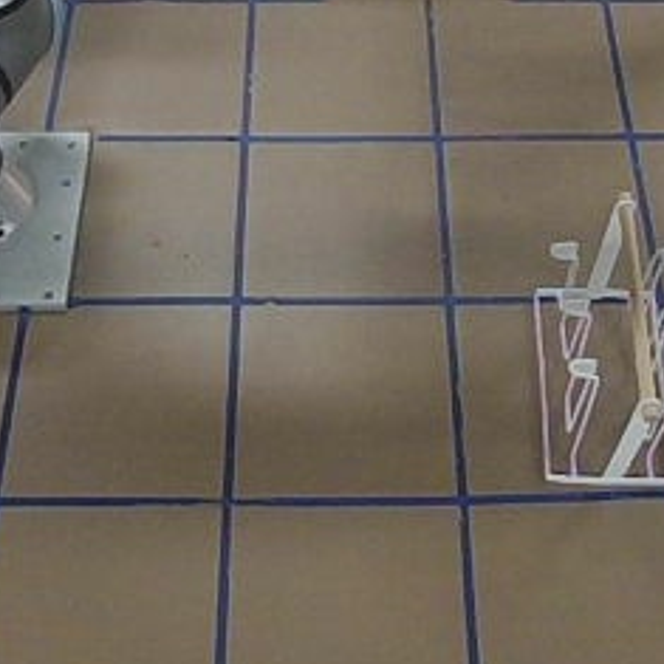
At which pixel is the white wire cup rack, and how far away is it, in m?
(611, 388), 1.118 m
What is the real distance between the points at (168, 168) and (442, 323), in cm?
39.3
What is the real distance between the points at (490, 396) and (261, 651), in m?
0.358
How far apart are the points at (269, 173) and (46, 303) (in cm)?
30.9
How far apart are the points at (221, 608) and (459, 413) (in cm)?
31.9
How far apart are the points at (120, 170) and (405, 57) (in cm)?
40.2
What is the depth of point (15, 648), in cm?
99.1
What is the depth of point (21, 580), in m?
1.027
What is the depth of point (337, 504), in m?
1.059
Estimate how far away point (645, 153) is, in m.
1.281
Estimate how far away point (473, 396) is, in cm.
112.0
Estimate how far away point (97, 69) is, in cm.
135.9
